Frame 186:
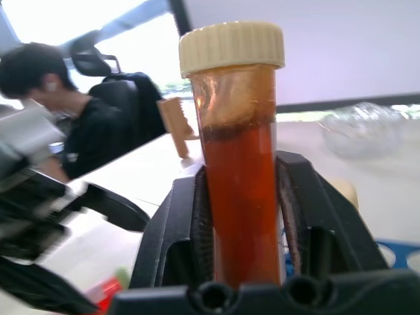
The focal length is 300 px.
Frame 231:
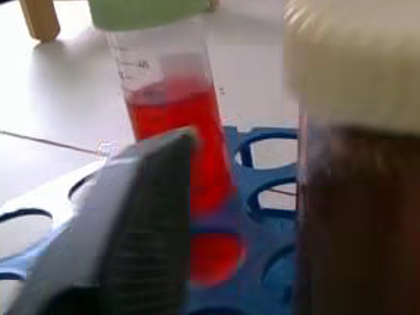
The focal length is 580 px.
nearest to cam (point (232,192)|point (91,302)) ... Point (91,302).
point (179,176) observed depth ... 9.6 centimetres.
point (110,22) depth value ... 16.2 centimetres.
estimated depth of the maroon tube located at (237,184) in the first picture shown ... 8.9 centimetres.
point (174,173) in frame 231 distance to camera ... 9.3 centimetres.
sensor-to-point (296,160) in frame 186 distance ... 9.3 centimetres.
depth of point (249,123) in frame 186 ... 8.4 centimetres.
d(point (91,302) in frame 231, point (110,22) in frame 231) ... 11.0 centimetres.
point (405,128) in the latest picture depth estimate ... 7.9 centimetres.
